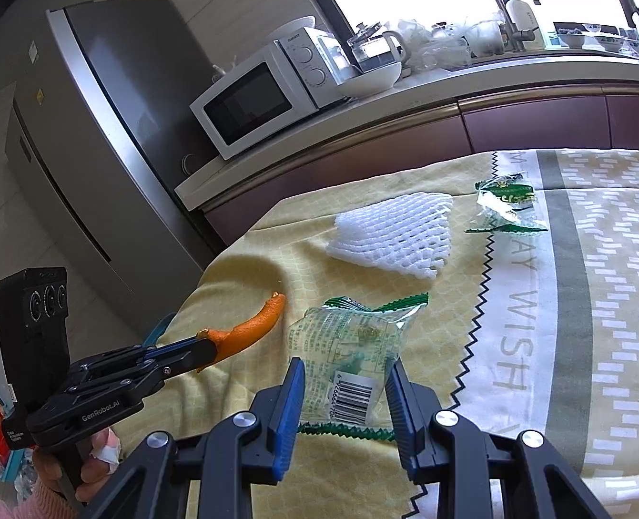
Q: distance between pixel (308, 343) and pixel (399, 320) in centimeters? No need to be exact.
Approximately 4 cm.

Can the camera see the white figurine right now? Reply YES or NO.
NO.

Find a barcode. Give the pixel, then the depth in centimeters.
(351, 399), 10 cm

